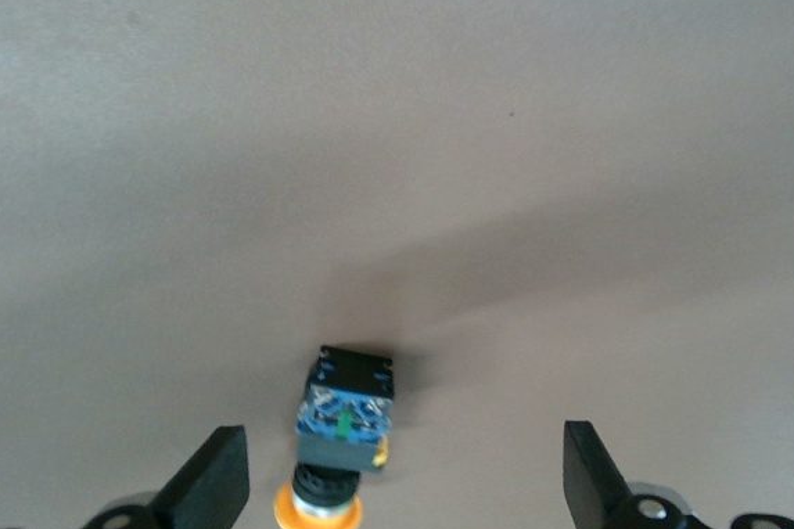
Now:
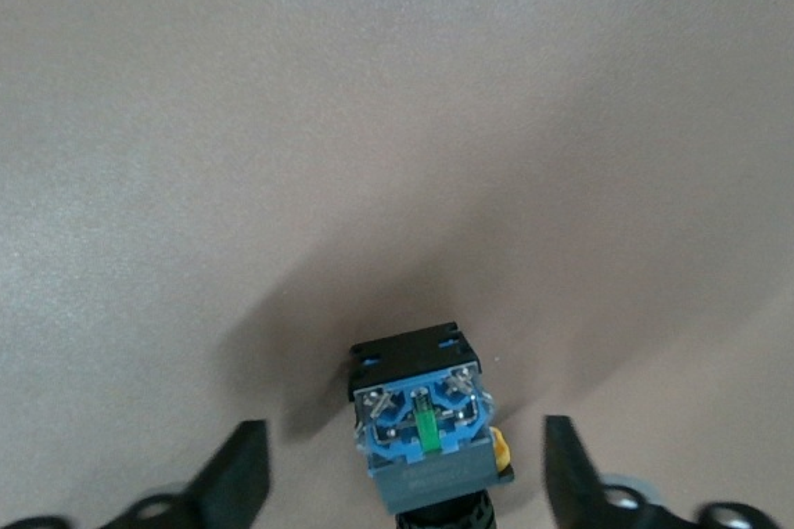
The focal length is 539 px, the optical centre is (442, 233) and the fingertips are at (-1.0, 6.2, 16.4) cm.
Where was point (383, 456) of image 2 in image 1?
[309, 427]
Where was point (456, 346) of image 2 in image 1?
[384, 382]
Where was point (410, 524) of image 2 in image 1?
[306, 470]
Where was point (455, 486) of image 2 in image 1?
[343, 463]
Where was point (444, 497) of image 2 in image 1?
[334, 466]
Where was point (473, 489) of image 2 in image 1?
[353, 469]
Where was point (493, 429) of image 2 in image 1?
[383, 437]
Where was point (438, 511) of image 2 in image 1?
[326, 471]
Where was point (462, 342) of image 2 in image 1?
[389, 380]
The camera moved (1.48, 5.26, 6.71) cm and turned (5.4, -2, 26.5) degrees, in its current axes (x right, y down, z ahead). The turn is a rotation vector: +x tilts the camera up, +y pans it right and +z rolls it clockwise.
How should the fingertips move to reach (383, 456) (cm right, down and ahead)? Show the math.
Match in image 1: (309, 427)
Lens distortion: small
With the camera's turn undone = (309, 427) rotated by (-5.4, 2, -26.5) degrees = (439, 521)
Parallax in y = 521 - 456 = 65 px
Pixels from centre = 521 - 233 = 288 px
Depth = (focal length × move down - pixels from centre × move ahead) / parallax = (539 × 5.26 - 288 × 6.71) / 65 = (2835.14 - 1932.48) / 65 = 902.66 / 65 = 13.9 cm
Right of the camera = (x - centre x) × depth / focal length = (383 - 442) × 13.9 / 539 = -1.5 cm
Down from the camera = (y - centre y) × depth / focal length = (456 - 233) × 13.9 / 539 = 5.8 cm
Offset = (right, down, depth) - fingertips = (-1.5, 5.8, 13.9) - (-1.0, 6.2, 16.4) = (-0.5, -0.4, -2.5) cm
Between the fingers? yes
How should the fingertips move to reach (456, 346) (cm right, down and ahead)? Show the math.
Match in image 1: (384, 382)
Lens distortion: small
With the camera's turn undone = (384, 382) rotated by (-5.4, 2, -26.5) degrees = (487, 443)
Parallax in y = 443 - 346 = 97 px
Pixels from centre = 443 - 233 = 210 px
Depth = (focal length × move down - pixels from centre × move ahead) / parallax = (539 × 5.26 - 210 × 6.71) / 97 = (2835.14 - 1409.1) / 97 = 1426.04 / 97 = 14.7 cm
Right of the camera = (x - centre x) × depth / focal length = (456 - 442) × 14.7 / 539 = 0.4 cm
Down from the camera = (y - centre y) × depth / focal length = (346 - 233) × 14.7 / 539 = 3.1 cm
Offset = (right, down, depth) - fingertips = (0.4, 3.1, 14.7) - (-1.0, 6.2, 16.4) = (1.4, -3.1, -1.7) cm
Between the fingers? no
